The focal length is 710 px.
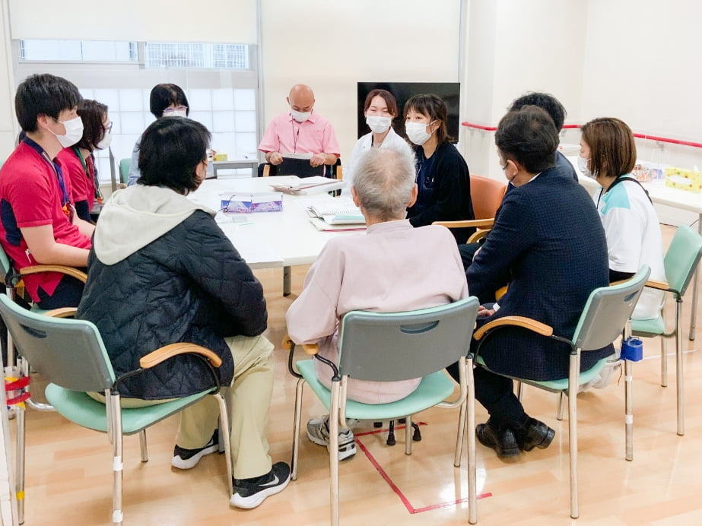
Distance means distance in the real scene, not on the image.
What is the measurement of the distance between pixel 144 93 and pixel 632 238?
4.39m

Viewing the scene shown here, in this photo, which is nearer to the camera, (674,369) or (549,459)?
(549,459)

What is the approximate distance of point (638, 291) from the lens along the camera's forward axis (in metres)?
2.31

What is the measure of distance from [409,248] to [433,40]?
5112 millimetres

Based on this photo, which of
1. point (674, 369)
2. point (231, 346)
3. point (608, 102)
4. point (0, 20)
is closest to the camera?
point (231, 346)

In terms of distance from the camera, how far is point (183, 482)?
2.50m

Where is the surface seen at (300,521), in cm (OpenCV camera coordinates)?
(-17, 84, 229)

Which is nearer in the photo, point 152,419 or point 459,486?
point 152,419

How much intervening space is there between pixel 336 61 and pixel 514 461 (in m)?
4.54

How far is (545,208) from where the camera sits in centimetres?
233

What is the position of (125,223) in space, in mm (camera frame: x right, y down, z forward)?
(-658, -116, 2045)

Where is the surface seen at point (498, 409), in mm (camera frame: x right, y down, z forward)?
(561, 557, 2694)

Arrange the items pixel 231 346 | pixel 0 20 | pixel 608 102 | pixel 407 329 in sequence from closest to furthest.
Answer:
1. pixel 407 329
2. pixel 231 346
3. pixel 0 20
4. pixel 608 102

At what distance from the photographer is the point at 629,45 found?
6436mm

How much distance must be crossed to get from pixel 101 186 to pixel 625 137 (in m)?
4.48

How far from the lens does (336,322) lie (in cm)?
214

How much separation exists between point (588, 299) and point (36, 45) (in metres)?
4.91

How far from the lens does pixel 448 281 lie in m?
2.13

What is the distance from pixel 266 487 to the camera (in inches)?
94.7

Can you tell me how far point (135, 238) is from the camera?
2038mm

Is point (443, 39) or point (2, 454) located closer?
point (2, 454)

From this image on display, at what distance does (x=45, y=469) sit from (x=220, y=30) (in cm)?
420

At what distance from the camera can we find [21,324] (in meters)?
1.89
